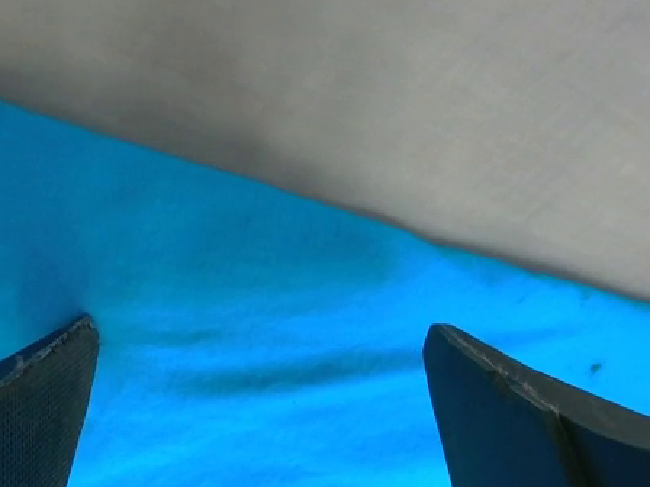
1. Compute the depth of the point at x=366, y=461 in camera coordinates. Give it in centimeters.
20.1cm
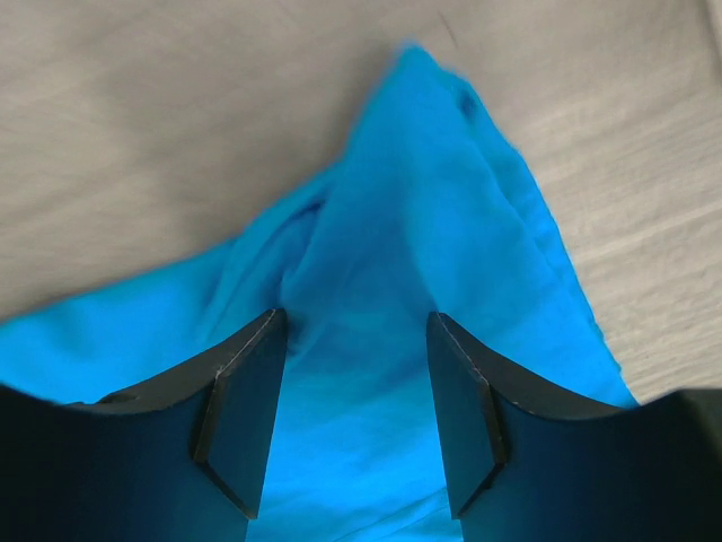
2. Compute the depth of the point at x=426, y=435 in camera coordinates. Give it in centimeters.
16.5cm
